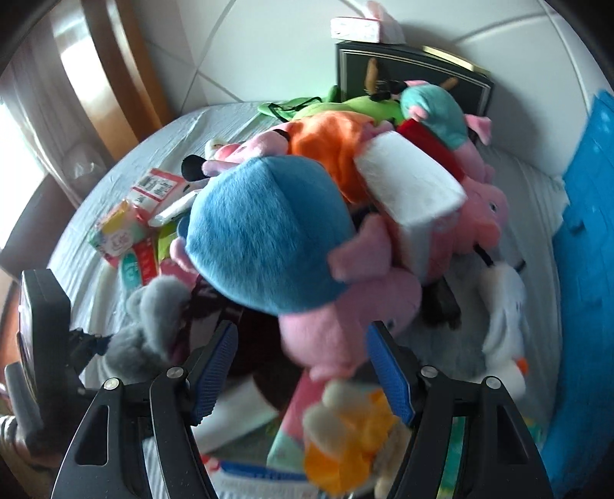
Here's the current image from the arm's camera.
Q: Find the distance between the spot at pixel (463,314) and the camera. A rough figure will do.
A: Approx. 21 cm.
Q: From the viewpoint of this shot, is the white block at (411,184) under 8.5 cm away? Yes or no?
A: No.
Q: How far from the yellow-and-cream plush at (353,430) is the blue-and-pink plush at (276,246)? A rough figure will do.
A: Approx. 12 cm.
Q: Give me the depth of the orange plush at (326,142). A rough figure will do.
A: Approx. 18 cm.
Q: Work out how far the yellow-and-cream plush at (353,430) is from the camera's viewpoint. A rough figure will do.
A: Approx. 11 cm.
Q: Give an estimate of the distance between the orange plush at (326,142) and the spot at pixel (491,235). A rough figure will do.
A: Approx. 20 cm.
